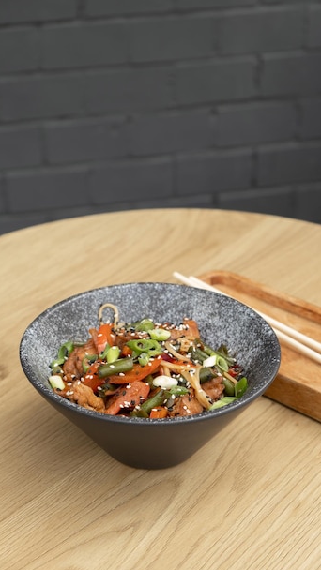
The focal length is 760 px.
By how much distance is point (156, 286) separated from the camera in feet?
3.71

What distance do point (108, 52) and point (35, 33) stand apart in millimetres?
236

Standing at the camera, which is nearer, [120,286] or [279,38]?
[120,286]

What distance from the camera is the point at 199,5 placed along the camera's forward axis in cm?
242

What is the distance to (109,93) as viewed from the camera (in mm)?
2466

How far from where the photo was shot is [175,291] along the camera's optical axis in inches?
44.4

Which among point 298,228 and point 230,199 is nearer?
point 298,228

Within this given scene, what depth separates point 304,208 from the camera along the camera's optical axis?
2828 mm

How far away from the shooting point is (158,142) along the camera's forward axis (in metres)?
2.58

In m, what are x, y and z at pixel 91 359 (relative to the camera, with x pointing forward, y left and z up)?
(1.01, 0.09, -0.10)

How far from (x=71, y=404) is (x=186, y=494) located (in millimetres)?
198

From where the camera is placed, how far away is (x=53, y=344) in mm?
1044

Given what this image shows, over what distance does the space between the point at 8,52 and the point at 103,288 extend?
1.44 meters

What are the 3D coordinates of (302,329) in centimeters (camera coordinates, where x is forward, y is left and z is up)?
(126, -24, -7)

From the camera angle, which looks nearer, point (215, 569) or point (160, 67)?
point (215, 569)

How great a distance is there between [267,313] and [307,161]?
1582 millimetres

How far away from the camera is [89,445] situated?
1.01 meters

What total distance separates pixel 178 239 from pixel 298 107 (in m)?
1.27

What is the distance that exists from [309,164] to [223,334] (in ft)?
5.97

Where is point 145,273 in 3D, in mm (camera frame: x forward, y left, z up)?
(1453, 29, 22)

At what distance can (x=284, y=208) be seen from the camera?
281cm

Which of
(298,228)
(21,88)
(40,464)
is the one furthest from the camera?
(21,88)

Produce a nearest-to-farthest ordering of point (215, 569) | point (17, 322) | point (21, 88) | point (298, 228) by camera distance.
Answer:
1. point (215, 569)
2. point (17, 322)
3. point (298, 228)
4. point (21, 88)
